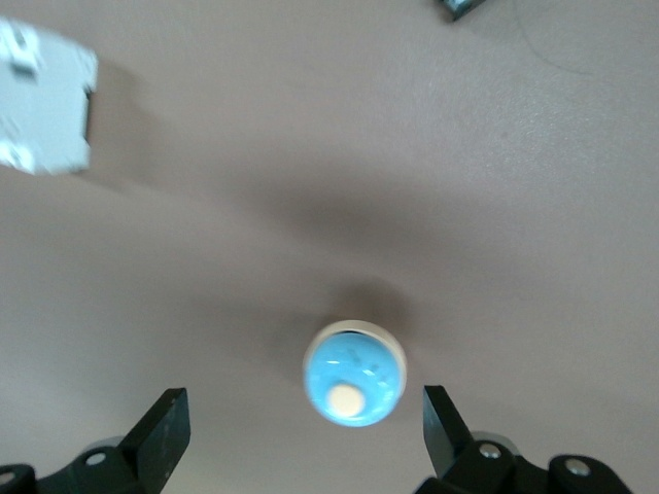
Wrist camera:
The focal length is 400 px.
1. Q: distance between point <31, 18> and point <620, 187>?
A: 24 inches B: 14 inches
B
2. Quick sanity check: point <620, 187> more than 5 inches out from the camera?
A: No B: Yes
B
3. how far away is point <376, 106> from the camera in this shot
A: 9 inches B: 6 inches
A
